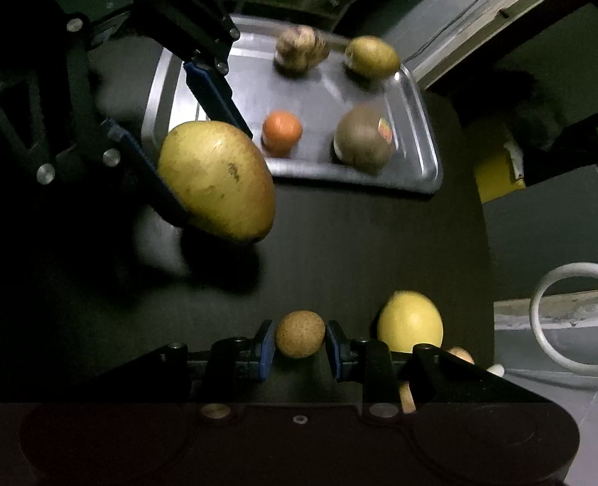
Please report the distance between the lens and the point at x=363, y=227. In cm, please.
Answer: I'd estimate 25.6 cm.
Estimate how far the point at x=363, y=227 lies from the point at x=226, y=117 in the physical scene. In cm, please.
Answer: Around 15.5 cm.
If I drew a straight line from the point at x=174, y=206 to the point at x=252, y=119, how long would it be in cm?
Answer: Roughly 15.2 cm in a straight line.
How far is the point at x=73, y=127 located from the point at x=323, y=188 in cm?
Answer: About 20.3 cm.
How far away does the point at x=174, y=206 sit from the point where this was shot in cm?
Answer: 12.2 cm, roughly.
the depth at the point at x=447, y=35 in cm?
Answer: It's about 57.5 cm away.
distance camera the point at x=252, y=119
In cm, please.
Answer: Close to 24.0 cm.
